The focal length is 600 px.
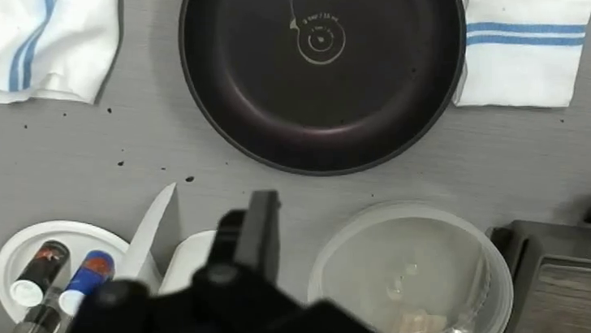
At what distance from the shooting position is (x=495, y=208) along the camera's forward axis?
2.490 feet

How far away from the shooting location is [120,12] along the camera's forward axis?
27.47 inches

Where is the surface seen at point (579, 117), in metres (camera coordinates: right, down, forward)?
(0.343, -0.059, 0.701)

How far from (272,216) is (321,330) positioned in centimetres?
5.6

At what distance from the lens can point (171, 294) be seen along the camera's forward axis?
4.82 inches

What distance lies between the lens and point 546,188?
74.3cm

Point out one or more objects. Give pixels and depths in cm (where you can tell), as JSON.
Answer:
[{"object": "dark grill-like appliance", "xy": [562, 235], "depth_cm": 69.5}, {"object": "black sauce pan", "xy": [321, 97], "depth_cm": 69.8}, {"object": "clear round container", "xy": [334, 250]}]

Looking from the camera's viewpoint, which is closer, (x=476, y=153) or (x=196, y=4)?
(x=196, y=4)

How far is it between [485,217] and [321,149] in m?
0.24

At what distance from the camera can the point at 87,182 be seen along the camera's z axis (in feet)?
2.61

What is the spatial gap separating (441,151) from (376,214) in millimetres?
112

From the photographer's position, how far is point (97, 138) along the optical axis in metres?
0.77

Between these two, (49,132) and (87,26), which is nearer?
(87,26)

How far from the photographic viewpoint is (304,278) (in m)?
0.82

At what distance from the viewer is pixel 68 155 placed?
2.561 ft

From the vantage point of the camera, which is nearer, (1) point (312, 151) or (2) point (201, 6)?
(2) point (201, 6)

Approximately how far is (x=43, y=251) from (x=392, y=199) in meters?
0.45

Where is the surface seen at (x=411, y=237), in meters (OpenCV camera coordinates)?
(0.144, 0.088, 0.738)
